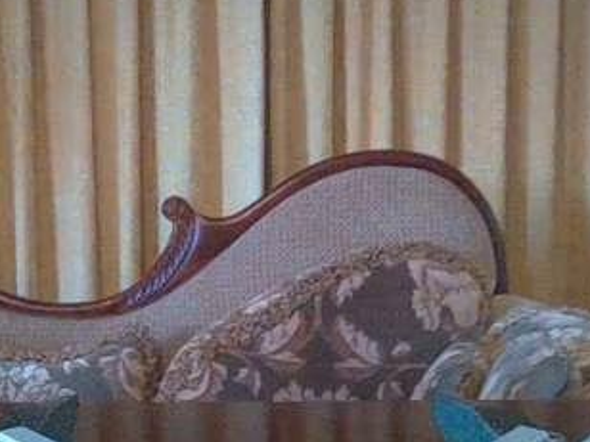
[request] In this picture, how far from the camera is the spot at (439, 266), in meters? No need to be exact. Reply in plain English.
[reply] The spot at (439, 266) appears at a camera distance of 1.6 metres.
[request] Judging from the image, how far is the spot at (110, 213) from the spot at (64, 75), in meters? No need to be exact. Reply in plain English.
[reply] A straight line from the spot at (110, 213) to the spot at (64, 75) would be 0.5 metres long.
[request] what is distance of the spot at (64, 75) to the camera
In meters, please. No need to be exact. Reply in plain English.
[reply] The estimated depth of the spot at (64, 75) from the camera is 2.3 metres.
[request] Is the spot at (317, 370) less than 3.1 metres out from the lens?
[reply] Yes.
